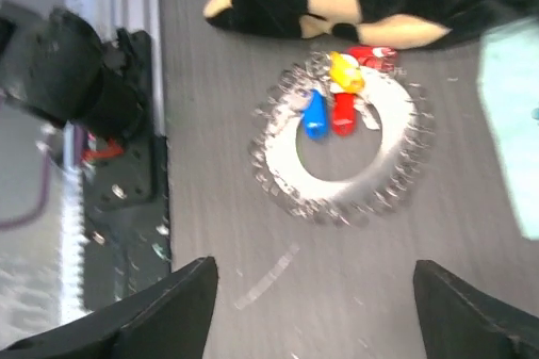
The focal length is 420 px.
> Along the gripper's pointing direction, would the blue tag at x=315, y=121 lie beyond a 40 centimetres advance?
no
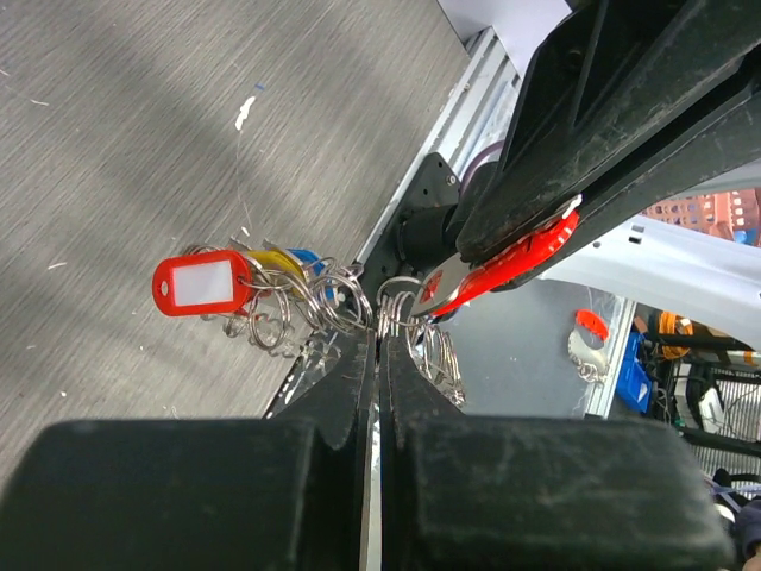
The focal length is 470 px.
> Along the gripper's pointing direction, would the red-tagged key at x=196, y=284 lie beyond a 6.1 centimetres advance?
no
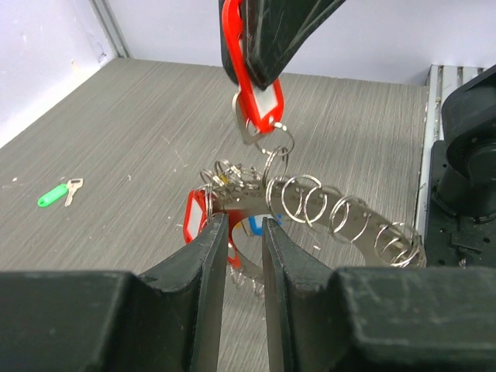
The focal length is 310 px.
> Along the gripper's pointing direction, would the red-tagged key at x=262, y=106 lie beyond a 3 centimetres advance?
no
